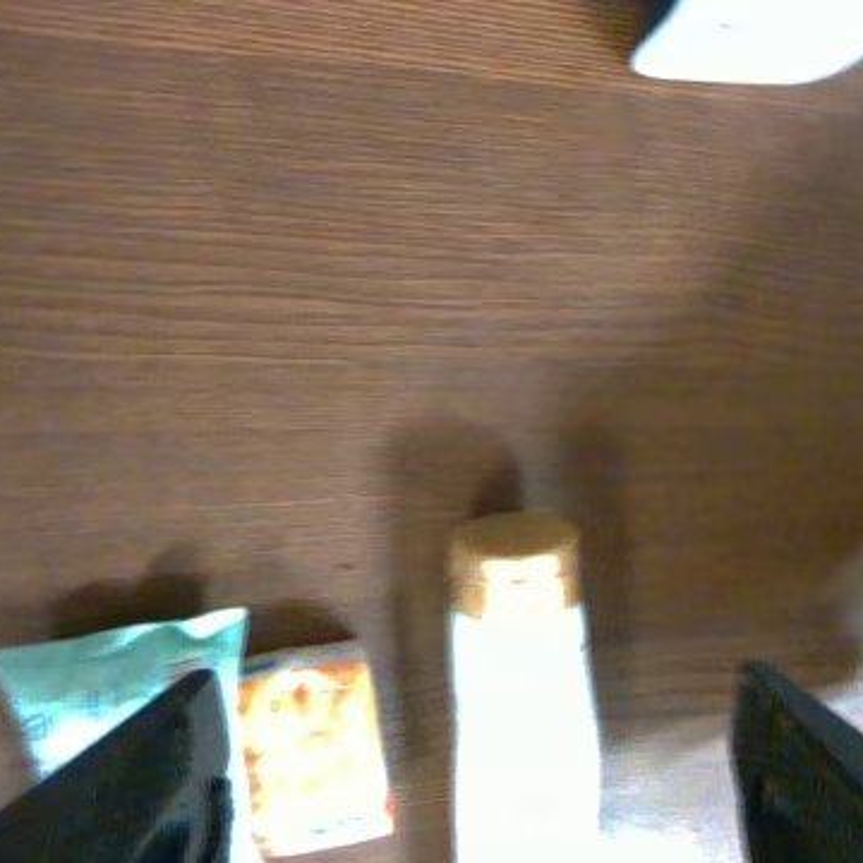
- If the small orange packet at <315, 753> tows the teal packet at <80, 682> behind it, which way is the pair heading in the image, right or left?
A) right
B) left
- A
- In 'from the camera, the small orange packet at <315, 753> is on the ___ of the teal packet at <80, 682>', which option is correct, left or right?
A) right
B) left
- A
